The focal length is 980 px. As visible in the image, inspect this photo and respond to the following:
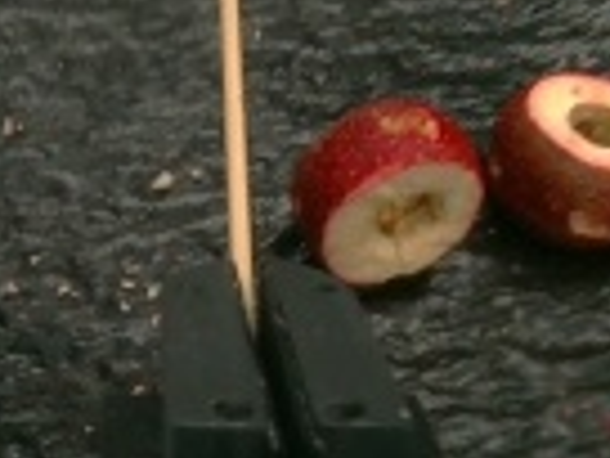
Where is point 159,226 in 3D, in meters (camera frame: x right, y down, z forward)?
(-0.025, 0.000, 0.165)

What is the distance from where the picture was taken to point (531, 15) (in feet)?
0.706

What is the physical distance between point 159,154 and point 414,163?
48 mm

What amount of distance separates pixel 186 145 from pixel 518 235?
0.202 ft

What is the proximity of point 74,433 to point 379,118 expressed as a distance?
2.61 inches

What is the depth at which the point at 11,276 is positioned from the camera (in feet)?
0.490

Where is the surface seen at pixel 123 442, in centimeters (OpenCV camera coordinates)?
(-1.6, 1.9, 8.3)

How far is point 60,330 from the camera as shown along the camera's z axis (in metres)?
0.147

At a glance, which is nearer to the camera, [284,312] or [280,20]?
[284,312]

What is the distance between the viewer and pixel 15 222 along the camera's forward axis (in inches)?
6.14

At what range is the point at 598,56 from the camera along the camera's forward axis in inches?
8.39

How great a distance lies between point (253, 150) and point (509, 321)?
54 millimetres

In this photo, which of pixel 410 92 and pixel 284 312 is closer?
pixel 284 312

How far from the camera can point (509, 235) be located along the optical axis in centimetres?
18.2

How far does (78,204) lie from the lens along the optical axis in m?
0.163

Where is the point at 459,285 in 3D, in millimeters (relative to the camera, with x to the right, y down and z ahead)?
(26, 10, 173)

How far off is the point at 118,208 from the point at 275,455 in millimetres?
91

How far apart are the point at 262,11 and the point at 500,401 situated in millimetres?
91

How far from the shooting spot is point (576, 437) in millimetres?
159

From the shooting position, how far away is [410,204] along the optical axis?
0.161m
